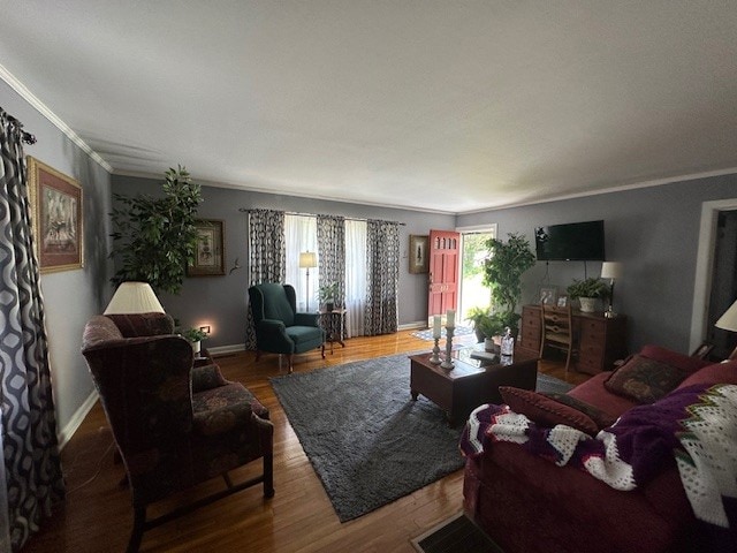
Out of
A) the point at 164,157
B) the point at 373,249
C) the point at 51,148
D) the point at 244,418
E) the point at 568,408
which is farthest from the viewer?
the point at 373,249

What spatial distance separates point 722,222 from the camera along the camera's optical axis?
10.3ft

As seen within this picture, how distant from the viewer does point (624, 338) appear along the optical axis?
3658mm

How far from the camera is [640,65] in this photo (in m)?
1.39

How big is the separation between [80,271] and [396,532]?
3.19 metres

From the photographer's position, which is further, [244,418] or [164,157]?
[164,157]

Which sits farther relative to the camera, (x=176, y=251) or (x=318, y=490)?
(x=176, y=251)

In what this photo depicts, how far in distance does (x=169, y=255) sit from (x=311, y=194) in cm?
223

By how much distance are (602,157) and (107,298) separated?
527 cm

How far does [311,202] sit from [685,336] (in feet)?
16.4

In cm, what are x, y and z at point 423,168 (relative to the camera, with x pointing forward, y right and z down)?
(315, 59, -116)

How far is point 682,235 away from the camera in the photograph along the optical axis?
3227 mm

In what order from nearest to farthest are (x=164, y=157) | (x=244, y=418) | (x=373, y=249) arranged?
1. (x=244, y=418)
2. (x=164, y=157)
3. (x=373, y=249)

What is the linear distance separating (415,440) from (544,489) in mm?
1268

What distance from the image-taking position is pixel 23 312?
1.48m

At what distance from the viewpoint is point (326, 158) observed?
9.49ft

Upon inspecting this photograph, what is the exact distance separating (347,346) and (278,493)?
9.49 feet

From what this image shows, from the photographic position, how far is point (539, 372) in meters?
3.76

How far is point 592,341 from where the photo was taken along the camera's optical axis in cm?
360

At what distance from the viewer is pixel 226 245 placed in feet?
13.6

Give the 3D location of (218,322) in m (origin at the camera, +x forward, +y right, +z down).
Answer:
(4.17, -2.14, 0.65)

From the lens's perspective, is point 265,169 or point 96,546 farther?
point 265,169

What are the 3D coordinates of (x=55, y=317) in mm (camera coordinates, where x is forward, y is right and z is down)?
(2129, -2271, 297)
